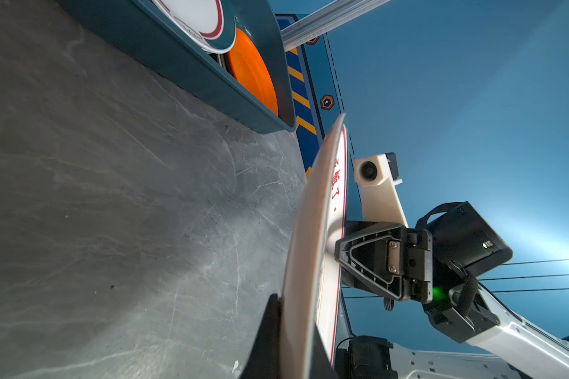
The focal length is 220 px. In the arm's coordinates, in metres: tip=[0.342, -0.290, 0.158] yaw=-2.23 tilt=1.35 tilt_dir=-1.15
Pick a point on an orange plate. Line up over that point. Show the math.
Orange plate: pixel (249, 72)
Going straight down, the gripper lands at: (91, 318)
Error right in the image ≈ 0.068 m
Error up in the image ≈ 0.339 m
Image right, in the arm's axes = (cos(yaw), sin(yaw)) = (cos(-2.23), sin(-2.23)) = (-0.612, -0.790)
Image up, in the arm's axes = (-sin(yaw), cos(yaw)) = (0.790, -0.612)
Move = error right * image right + error up * image up = 0.068 * (-0.612, -0.790) + 0.339 * (0.790, -0.612) = (0.226, -0.261) m
Target = tip + move = (0.342, -0.290) + (0.226, -0.261) = (0.568, -0.551) m
Distance to move = sqrt(0.226^2 + (-0.261)^2) = 0.345 m
Lined up to begin with (within 0.02 m)? 0.345 >= 0.02, so no
